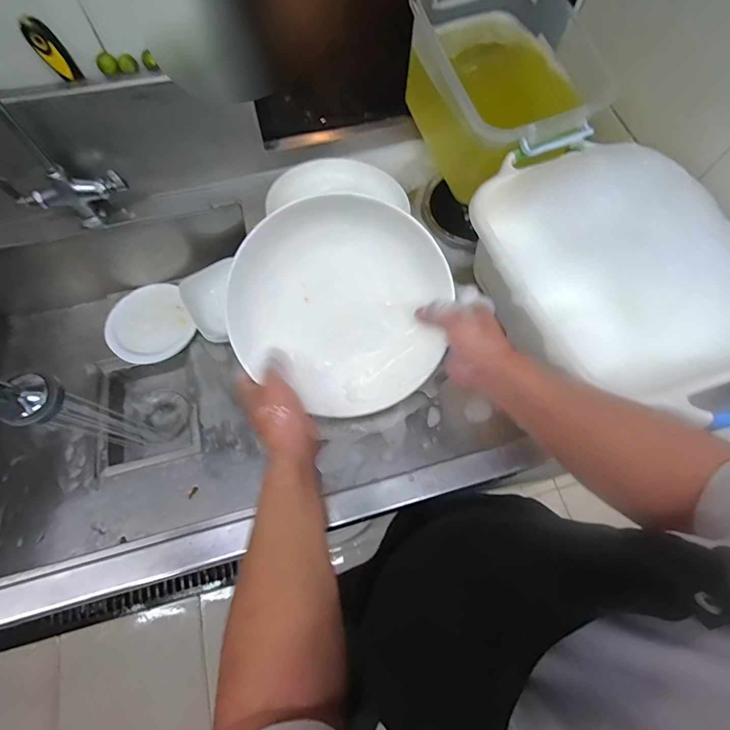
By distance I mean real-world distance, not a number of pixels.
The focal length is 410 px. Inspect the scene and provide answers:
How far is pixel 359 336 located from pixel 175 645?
5.738 ft

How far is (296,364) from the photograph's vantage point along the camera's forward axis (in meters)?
0.510

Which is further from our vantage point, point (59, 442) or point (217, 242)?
point (217, 242)

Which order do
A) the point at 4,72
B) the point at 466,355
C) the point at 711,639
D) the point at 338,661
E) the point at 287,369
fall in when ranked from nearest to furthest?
1. the point at 711,639
2. the point at 338,661
3. the point at 466,355
4. the point at 287,369
5. the point at 4,72

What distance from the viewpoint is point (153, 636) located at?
61.01 inches

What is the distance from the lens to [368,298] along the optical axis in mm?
491

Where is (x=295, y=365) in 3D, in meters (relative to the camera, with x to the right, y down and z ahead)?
(-0.087, 0.001, 0.509)

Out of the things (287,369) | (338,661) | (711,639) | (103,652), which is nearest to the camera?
(711,639)

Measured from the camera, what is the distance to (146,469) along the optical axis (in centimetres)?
74.8

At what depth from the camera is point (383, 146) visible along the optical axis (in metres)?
0.777

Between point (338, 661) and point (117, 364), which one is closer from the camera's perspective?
point (338, 661)

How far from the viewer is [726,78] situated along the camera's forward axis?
1.842ft

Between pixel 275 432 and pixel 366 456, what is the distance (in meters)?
0.187

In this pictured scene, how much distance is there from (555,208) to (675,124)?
1.058 feet

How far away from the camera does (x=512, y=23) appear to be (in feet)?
2.303

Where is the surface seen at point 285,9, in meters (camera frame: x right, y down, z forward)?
(-0.226, -1.007, 1.148)

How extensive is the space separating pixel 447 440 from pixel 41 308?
883 mm

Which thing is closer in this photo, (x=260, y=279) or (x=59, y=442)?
(x=260, y=279)

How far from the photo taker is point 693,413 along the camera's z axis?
0.439m

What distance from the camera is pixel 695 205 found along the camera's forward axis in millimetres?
496

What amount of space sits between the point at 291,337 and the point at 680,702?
1.426 feet

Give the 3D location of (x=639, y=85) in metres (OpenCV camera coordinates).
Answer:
(0.433, -0.441, 0.640)

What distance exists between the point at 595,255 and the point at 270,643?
55.7 centimetres
